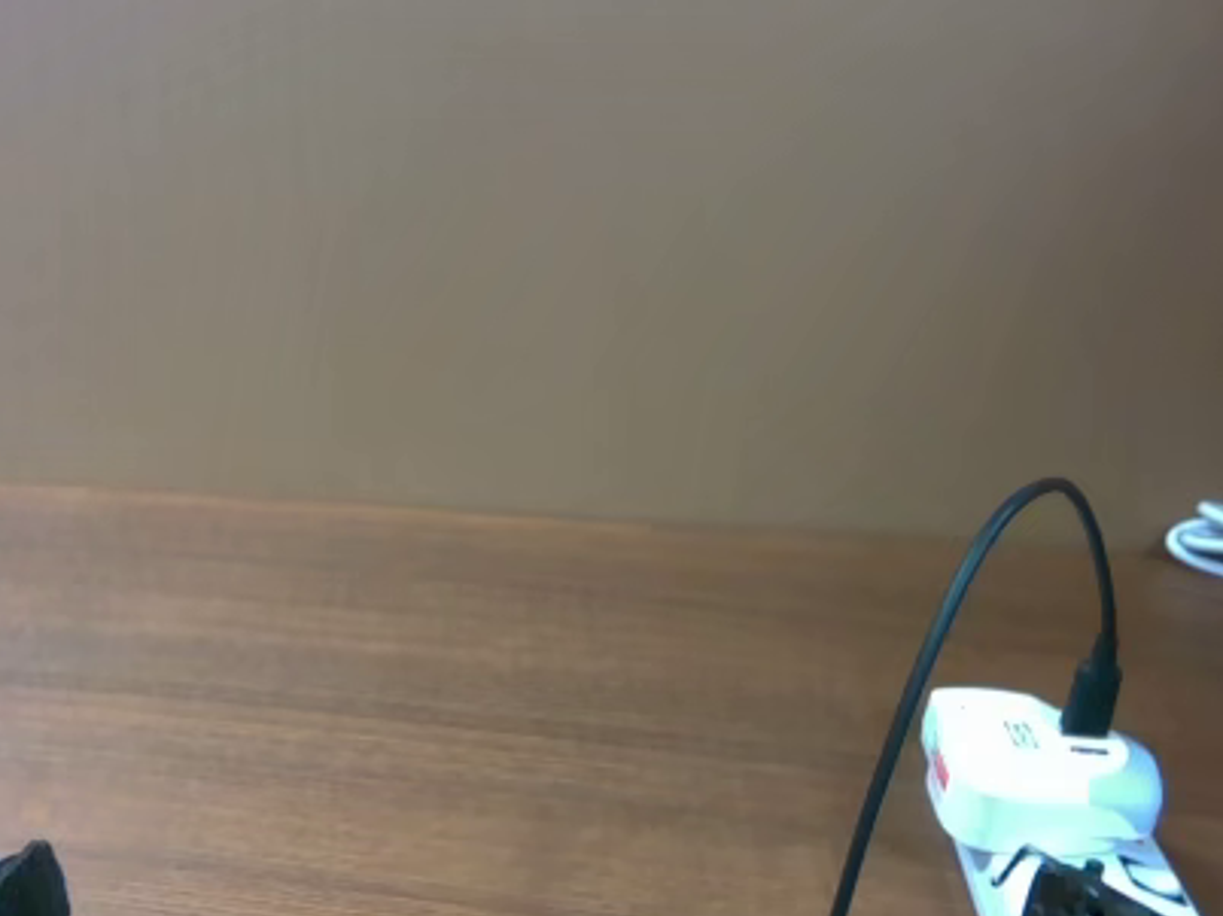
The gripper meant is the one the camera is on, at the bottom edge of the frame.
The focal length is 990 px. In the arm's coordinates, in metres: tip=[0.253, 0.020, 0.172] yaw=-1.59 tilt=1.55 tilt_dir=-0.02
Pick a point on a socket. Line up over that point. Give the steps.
Socket: pixel (1051, 774)
Going straight down, the gripper lands: below the picture
Gap right in the picture ≈ 0.168 m
Gap up in the picture ≈ 0.191 m
Picture right, in the arm's axes = (cos(yaw), sin(yaw)) = (cos(-1.59), sin(-1.59)) = (-0.019, -1.000)
Picture up, in the arm's axes = (-sin(yaw), cos(yaw)) = (1.000, -0.019)
Move = gap right × picture right + gap up × picture up = 0.168 × (-0.019, -1.000) + 0.191 × (1.000, -0.019) = (0.188, -0.172) m
Goal = tip + move = (0.253, 0.020) + (0.188, -0.172) = (0.441, -0.152) m
Distance to move = √(0.188² + (-0.172)²) = 0.255 m
Already lined up (within 0.02 m)? 0.255 ≥ 0.02, so no
